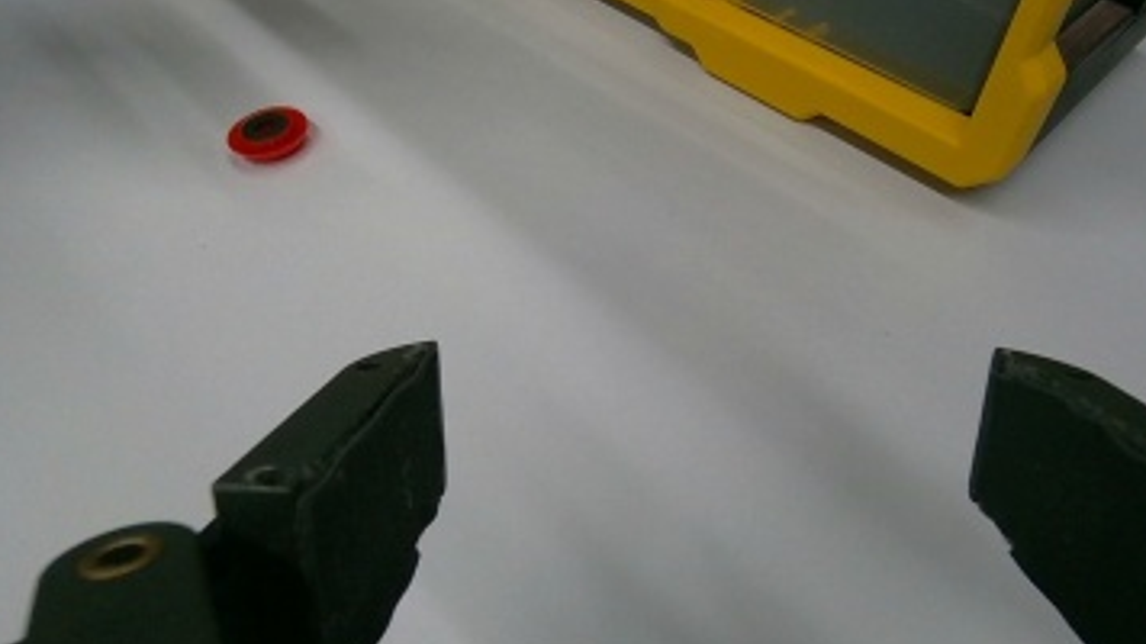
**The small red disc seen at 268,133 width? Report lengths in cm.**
A grasp on the small red disc seen at 268,133 requires a jaw opening of about 2.9 cm.

